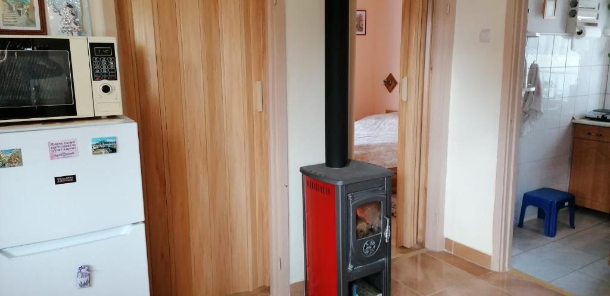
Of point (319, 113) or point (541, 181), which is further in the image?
point (541, 181)

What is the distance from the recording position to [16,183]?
155cm

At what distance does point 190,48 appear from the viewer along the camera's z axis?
7.66 feet

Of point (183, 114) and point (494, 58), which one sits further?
point (494, 58)

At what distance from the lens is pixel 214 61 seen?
2412mm

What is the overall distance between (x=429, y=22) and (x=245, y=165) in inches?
67.2

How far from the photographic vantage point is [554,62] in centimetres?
378

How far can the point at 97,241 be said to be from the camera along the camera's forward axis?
1.72 meters

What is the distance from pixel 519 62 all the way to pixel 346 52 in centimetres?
122

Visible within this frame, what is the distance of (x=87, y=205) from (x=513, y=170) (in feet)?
8.34

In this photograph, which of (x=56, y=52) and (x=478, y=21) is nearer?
(x=56, y=52)

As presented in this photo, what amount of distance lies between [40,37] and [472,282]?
8.99 ft

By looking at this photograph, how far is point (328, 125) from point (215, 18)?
851 millimetres

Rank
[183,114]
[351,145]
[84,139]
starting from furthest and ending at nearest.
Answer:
[351,145] > [183,114] > [84,139]

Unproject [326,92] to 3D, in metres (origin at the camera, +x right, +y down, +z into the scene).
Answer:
(0.12, -0.31, 2.45)

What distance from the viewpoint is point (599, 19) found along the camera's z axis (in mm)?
3963

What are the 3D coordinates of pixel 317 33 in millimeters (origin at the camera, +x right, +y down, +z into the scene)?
(75, -671, 2576)

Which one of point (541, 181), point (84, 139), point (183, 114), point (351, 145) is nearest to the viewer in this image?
point (84, 139)

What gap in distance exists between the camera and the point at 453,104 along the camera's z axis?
3.17 meters

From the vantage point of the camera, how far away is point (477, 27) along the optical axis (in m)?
2.97

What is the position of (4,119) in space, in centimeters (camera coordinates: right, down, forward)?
(-110, -10, 161)

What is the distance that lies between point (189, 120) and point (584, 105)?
12.2 feet

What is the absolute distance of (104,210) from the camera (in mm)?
1719
